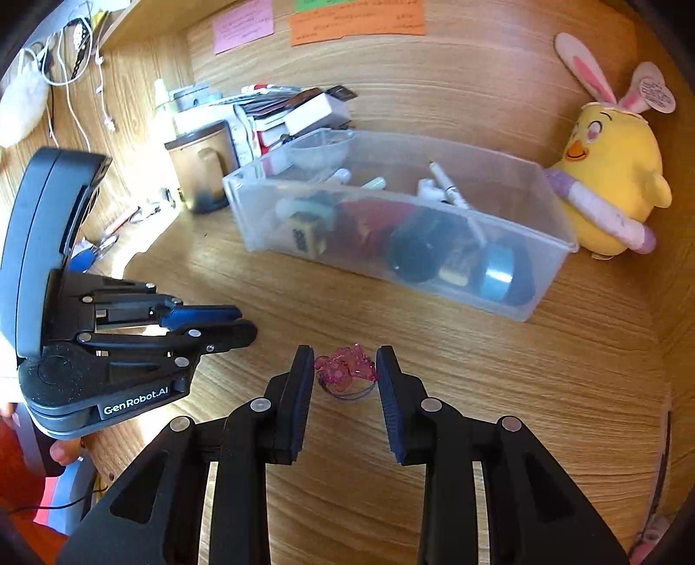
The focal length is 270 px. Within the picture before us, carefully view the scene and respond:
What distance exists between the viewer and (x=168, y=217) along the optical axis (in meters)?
0.345

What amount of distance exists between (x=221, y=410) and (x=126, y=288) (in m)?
0.101

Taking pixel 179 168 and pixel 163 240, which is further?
pixel 163 240

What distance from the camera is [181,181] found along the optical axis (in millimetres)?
290

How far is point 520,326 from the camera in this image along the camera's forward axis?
0.162 metres

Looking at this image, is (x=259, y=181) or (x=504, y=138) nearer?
(x=259, y=181)

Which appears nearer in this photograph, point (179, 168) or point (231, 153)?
point (179, 168)

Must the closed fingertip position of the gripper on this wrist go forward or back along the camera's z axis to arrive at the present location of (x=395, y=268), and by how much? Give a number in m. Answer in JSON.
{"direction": "forward", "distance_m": 0.061}

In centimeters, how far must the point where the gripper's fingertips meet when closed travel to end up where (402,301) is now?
8.0

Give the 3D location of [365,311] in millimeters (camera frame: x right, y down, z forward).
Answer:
(16, 17, 188)

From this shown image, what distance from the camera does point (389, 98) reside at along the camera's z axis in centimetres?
31.4

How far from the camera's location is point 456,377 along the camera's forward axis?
0.144 metres

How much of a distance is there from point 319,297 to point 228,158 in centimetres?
24.1

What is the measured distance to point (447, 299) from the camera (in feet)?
0.615

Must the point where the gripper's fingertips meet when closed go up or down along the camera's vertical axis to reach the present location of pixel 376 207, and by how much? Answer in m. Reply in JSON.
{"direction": "up", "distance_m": 0.086}

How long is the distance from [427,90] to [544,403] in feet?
1.252

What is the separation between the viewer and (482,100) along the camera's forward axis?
258mm

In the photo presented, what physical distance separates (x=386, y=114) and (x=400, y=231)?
281 millimetres

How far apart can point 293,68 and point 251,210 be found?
1.035 feet

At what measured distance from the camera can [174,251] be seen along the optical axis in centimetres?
27.3

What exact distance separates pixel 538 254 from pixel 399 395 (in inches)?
4.54

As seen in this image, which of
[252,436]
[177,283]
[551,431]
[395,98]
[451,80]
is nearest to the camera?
[252,436]

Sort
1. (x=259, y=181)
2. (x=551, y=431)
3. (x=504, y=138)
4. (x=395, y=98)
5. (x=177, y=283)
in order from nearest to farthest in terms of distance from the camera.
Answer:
(x=551, y=431) < (x=259, y=181) < (x=177, y=283) < (x=504, y=138) < (x=395, y=98)

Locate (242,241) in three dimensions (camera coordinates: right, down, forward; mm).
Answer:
(-106, -49, 268)

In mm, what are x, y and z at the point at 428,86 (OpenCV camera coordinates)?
(118, -277, 279)

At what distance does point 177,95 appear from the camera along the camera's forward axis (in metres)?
0.311

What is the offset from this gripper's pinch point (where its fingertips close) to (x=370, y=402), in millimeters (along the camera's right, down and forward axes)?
(14, 27, 11)
